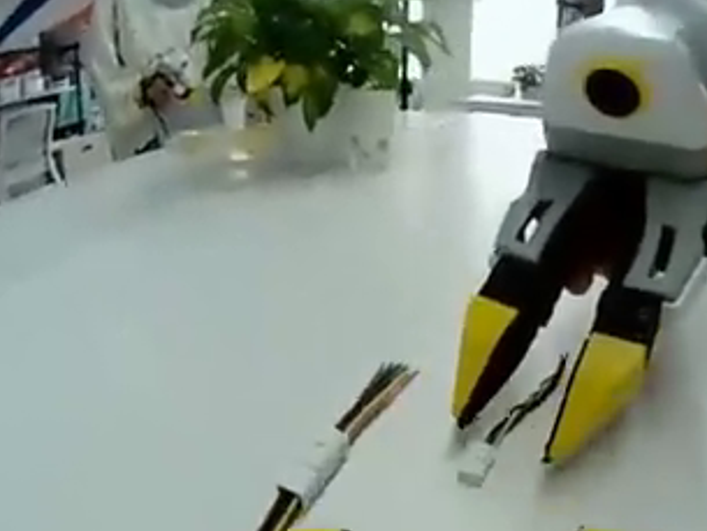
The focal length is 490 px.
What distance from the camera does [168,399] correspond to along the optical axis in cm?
21.4

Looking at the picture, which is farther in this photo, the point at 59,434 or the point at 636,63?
the point at 59,434

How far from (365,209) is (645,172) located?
13.38 inches

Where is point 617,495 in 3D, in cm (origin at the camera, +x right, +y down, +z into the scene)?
(8.9, 8.0, 13.9)

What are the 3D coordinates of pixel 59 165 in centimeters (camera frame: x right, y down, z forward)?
(-191.5, -65.2, 268.0)

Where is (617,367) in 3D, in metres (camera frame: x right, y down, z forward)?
(0.086, 0.033, 0.142)

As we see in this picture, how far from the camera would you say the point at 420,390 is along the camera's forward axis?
21.0 cm

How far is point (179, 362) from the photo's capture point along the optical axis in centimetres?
24.4

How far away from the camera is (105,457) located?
0.177 meters

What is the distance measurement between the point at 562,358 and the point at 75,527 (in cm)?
23.0

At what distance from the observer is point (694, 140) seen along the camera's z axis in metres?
0.149

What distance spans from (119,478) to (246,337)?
4.50 inches

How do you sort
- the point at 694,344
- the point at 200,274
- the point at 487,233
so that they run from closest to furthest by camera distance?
the point at 694,344 → the point at 200,274 → the point at 487,233

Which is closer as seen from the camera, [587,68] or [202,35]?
[587,68]

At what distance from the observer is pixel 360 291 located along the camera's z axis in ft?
1.035

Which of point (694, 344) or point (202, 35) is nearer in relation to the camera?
point (694, 344)

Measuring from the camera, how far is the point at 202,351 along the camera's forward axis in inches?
9.99

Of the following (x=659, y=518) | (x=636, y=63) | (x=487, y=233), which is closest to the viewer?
(x=659, y=518)

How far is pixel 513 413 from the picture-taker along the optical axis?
0.621ft

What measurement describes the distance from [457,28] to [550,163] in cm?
494.9

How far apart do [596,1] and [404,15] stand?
7.650ft

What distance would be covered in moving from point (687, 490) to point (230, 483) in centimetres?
16.8

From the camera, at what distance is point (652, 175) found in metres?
0.179
